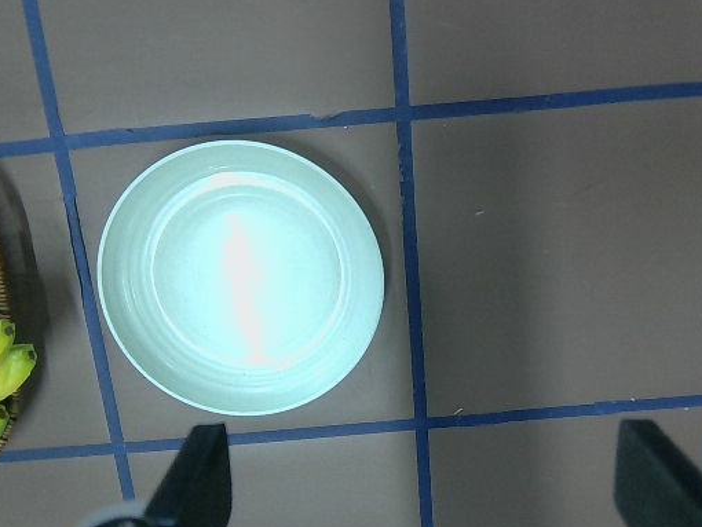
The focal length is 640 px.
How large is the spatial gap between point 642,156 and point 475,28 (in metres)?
0.148

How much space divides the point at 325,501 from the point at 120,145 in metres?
0.315

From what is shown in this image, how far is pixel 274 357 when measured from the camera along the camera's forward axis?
1.575 feet

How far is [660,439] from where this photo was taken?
128mm

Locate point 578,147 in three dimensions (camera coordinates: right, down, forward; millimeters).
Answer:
(160, -81, 449)

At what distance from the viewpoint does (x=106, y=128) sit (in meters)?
0.451

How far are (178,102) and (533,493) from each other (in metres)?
0.405

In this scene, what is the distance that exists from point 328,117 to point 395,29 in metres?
0.073

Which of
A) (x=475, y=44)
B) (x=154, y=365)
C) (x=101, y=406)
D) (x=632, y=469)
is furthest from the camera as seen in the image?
(x=101, y=406)

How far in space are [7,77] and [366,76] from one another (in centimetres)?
24.2

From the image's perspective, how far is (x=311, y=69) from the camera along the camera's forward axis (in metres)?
0.439

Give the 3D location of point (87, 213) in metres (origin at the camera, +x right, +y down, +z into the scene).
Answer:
(-0.187, -0.035, 0.465)

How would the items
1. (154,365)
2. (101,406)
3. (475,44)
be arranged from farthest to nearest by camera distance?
(101,406) > (154,365) > (475,44)

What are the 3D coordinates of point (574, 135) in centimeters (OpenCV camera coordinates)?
(15.6, -9.0, 44.7)

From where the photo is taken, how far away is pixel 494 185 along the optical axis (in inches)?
17.94

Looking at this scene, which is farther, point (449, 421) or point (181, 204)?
point (449, 421)

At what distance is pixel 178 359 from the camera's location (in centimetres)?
47.6

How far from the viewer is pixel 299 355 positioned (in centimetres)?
47.8

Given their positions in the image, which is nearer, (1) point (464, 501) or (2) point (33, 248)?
(2) point (33, 248)

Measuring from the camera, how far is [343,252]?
1.502ft

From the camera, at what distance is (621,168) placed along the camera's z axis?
1.481 feet

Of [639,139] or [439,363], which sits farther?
[439,363]

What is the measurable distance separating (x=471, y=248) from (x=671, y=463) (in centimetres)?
35.3
